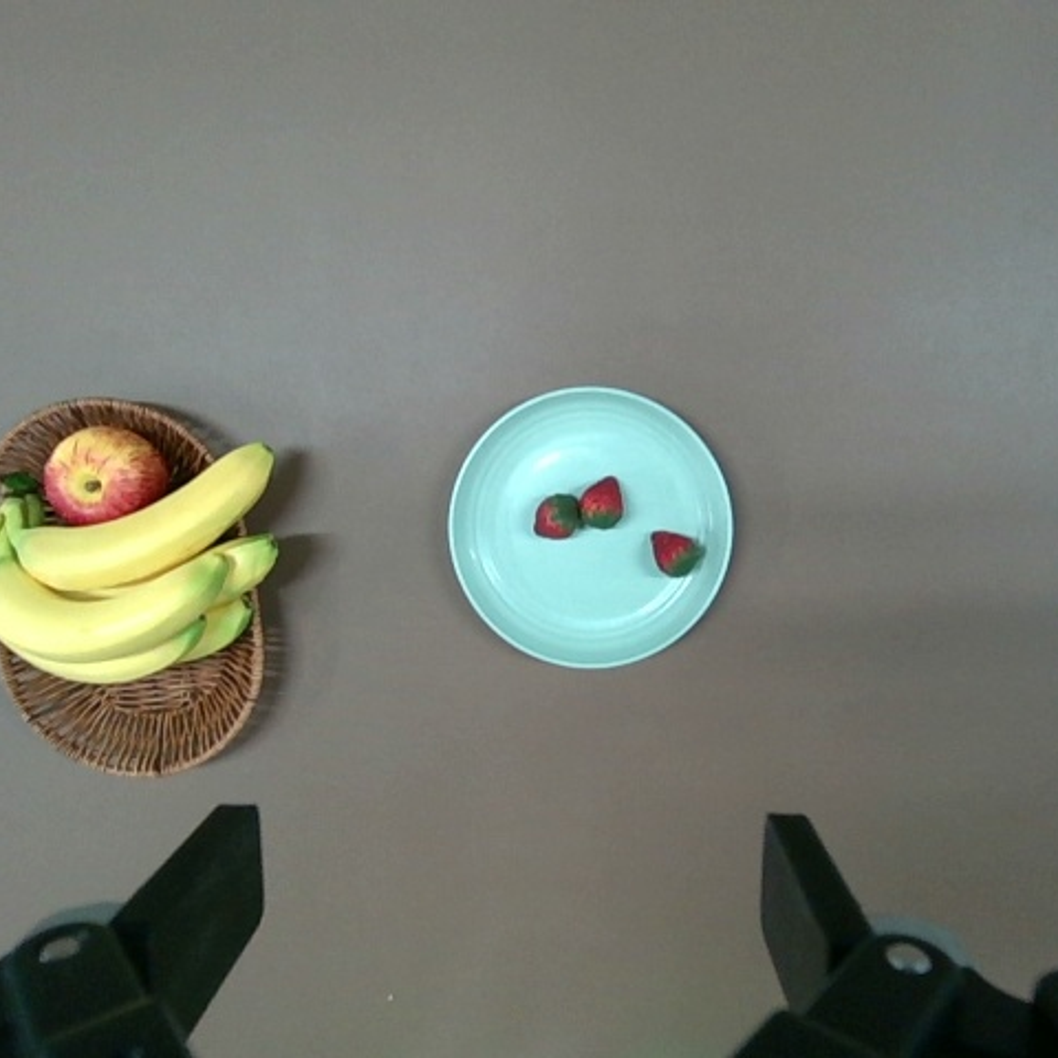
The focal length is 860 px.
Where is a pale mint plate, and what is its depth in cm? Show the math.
Position in the image: (587, 600)
Opposite edges: (450, 527), (732, 527)
Size in the image = 732 - 450 = 282 px
Real size ≈ 19.9 cm
Distance = focal length × real size / size in the image = 860 × 19.9 / 282 = 60.7 cm
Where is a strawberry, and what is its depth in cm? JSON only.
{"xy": [600, 505], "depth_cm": 58.9}
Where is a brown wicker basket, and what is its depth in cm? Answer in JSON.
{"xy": [170, 721], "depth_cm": 65.2}
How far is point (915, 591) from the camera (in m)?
0.616
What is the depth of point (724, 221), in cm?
58.8
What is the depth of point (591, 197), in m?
0.591
